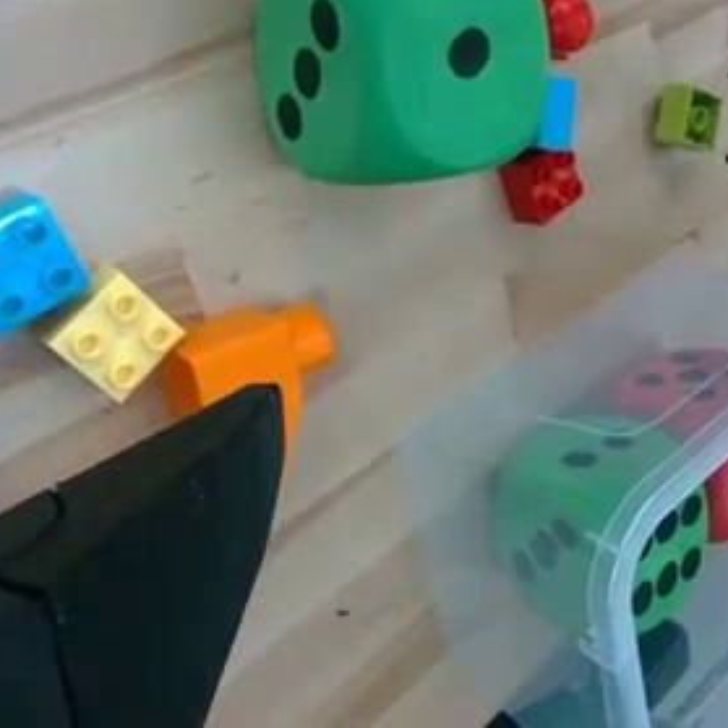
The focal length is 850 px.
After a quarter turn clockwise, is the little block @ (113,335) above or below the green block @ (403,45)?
Above
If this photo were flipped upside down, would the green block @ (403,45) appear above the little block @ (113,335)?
No
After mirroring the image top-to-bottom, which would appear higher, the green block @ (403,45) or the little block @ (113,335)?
The little block
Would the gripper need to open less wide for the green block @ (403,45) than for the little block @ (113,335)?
No
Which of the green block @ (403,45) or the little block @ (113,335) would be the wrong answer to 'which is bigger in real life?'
The little block
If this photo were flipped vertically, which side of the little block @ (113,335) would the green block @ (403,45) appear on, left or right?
Right
